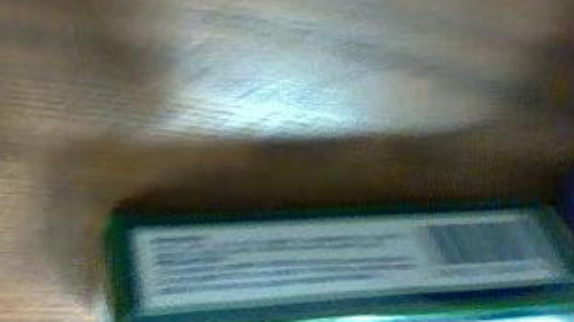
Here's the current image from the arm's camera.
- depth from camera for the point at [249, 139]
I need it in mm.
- 106 mm
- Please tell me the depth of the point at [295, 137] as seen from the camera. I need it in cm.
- 10.9 cm
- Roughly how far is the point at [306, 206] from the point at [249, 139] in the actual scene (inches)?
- 0.9 in
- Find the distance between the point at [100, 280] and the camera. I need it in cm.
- 11.7 cm
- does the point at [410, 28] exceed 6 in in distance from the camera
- No
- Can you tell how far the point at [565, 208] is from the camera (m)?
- 0.139 m
